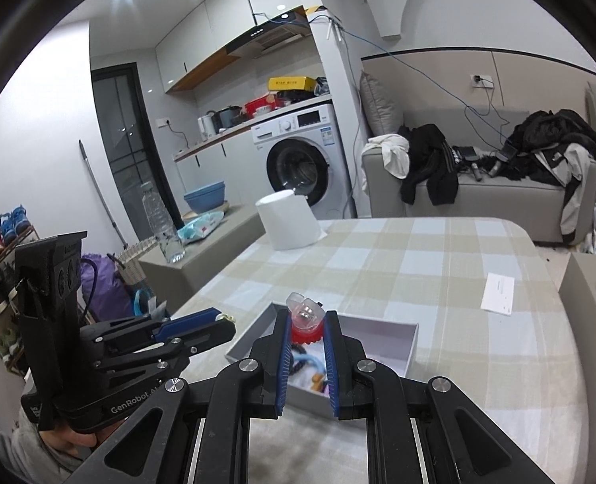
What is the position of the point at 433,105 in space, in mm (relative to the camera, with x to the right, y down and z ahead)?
(928, -974, 1330)

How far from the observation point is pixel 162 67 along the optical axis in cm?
181.8

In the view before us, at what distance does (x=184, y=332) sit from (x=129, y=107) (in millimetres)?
2613

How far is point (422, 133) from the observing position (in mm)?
1149

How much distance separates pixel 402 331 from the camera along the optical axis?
22.1cm

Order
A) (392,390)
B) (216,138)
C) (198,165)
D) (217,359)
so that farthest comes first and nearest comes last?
(198,165) > (216,138) > (217,359) > (392,390)

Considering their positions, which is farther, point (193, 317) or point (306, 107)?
point (306, 107)

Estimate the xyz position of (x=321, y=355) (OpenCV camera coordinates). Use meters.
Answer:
(0.029, 0.140, 0.280)

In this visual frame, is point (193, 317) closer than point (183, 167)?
Yes

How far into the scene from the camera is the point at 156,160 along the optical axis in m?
2.055

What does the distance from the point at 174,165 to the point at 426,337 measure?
8.628 feet

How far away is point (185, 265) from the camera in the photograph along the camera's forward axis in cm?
55.0

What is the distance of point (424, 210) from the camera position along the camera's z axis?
3.547 feet

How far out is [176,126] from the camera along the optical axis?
85.93 inches

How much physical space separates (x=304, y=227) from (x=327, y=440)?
0.450 m

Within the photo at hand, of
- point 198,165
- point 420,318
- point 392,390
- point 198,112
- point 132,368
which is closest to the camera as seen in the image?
point 392,390

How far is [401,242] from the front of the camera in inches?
18.40

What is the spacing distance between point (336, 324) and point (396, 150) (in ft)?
3.742

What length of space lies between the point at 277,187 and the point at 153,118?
5.320 feet

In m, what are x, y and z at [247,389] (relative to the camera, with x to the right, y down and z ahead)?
(-0.017, 0.046, 0.066)

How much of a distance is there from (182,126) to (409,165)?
7.614 feet

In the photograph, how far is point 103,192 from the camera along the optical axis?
3.826 ft

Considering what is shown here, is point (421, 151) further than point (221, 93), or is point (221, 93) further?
point (221, 93)
